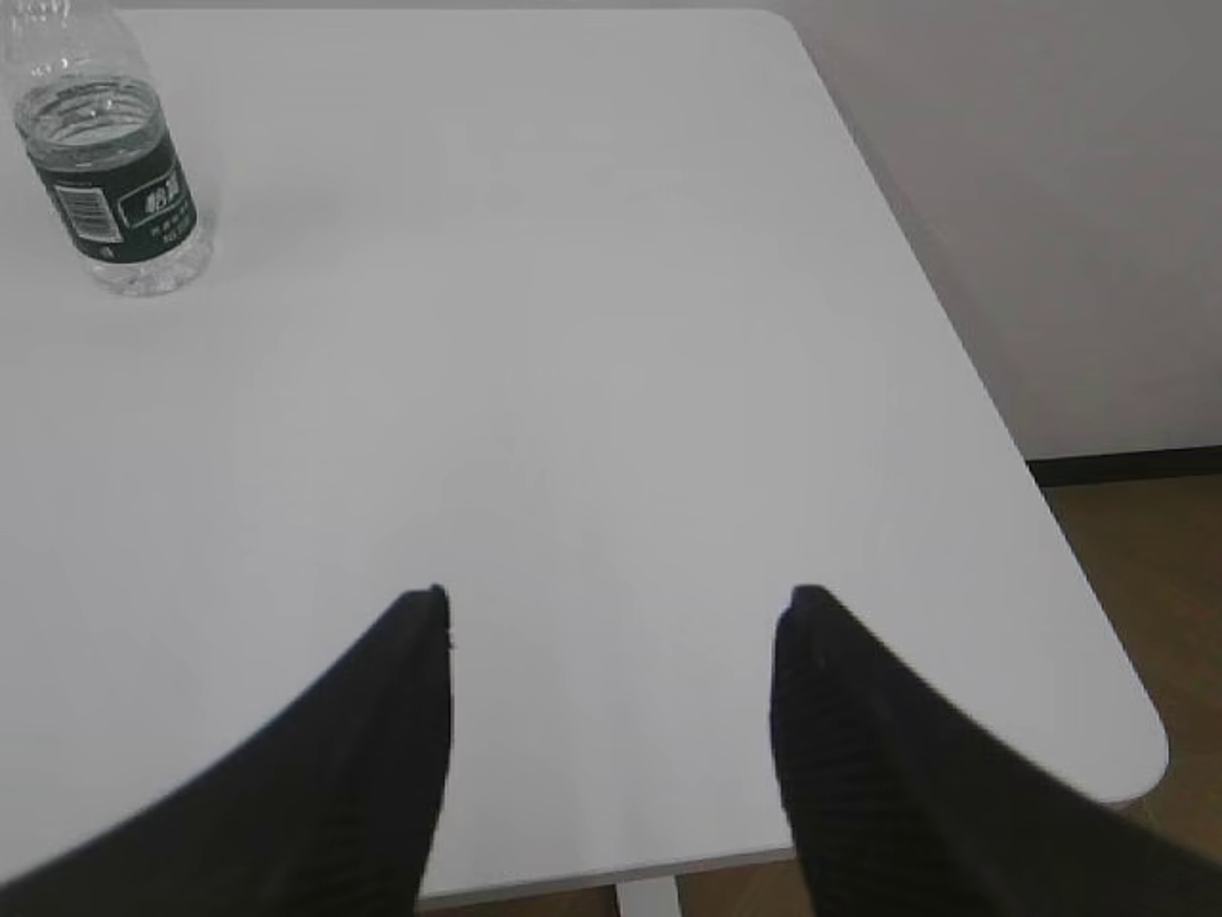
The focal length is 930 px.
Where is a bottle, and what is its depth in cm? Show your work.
Position in the image: (105, 169)
Opposite edges: (35, 171), (163, 107)
Span in pixels = √((163 − 35)² + (171 − 107)²) = 143 px
True span ≈ 6.1 cm
Distance from the camera = focal length × true span ÷ span in pixels = 930 × 6.1 ÷ 143 = 39.7 cm
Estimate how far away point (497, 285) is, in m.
0.497
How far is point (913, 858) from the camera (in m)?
0.075
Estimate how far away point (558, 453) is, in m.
0.427
